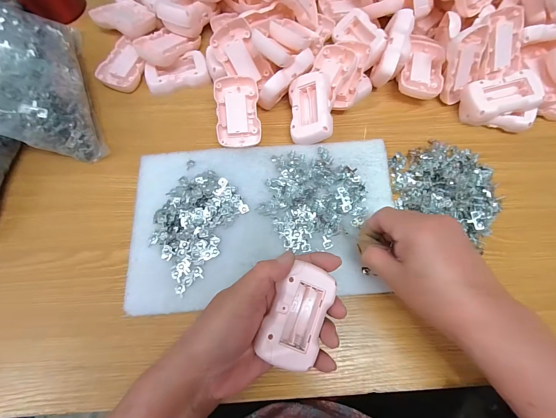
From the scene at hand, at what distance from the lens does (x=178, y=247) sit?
0.958 ft

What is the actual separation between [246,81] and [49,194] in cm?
28.1

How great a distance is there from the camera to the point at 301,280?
0.23m

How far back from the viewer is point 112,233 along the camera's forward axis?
1.045ft

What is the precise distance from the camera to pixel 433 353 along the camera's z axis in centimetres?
27.8

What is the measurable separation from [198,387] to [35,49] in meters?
0.40

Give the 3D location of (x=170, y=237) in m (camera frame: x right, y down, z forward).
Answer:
(-0.118, 0.031, 0.294)

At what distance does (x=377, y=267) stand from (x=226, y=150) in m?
0.22

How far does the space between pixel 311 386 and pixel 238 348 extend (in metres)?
0.12

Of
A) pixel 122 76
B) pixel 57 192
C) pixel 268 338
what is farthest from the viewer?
pixel 122 76

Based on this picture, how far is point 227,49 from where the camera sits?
13.31 inches

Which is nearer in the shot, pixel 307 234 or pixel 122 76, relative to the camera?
pixel 307 234

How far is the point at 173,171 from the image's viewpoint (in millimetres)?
324

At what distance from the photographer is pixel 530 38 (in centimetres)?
36.5

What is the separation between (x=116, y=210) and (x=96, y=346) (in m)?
0.15

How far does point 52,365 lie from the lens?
0.27 m

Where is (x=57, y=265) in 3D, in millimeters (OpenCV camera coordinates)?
(-236, 60, 287)

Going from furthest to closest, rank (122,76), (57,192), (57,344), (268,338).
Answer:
(122,76)
(57,192)
(57,344)
(268,338)

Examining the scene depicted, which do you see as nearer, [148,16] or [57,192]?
[57,192]

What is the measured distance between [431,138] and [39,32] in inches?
20.47

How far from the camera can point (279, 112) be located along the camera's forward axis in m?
0.37

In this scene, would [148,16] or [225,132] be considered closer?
[225,132]

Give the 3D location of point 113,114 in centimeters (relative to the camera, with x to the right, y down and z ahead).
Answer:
(-21.7, -12.4, 35.3)
